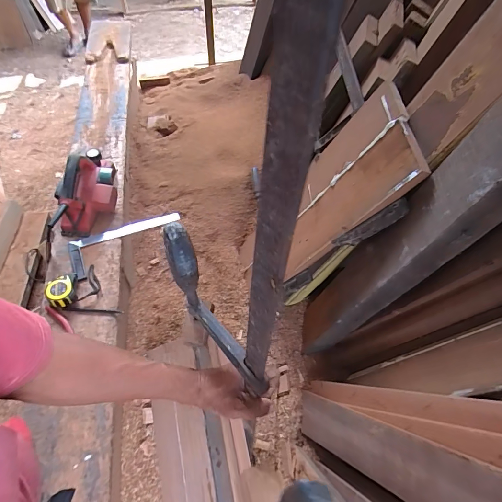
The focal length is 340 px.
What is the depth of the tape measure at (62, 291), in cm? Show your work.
Endpoints: (61, 275), (61, 308)
Real span: about 7.8 cm
Span in pixels = 308 - 275 = 33 px
Distance from the camera = focal length * real span / span in pixels = 340 * 7.8 / 33 = 80.4 cm
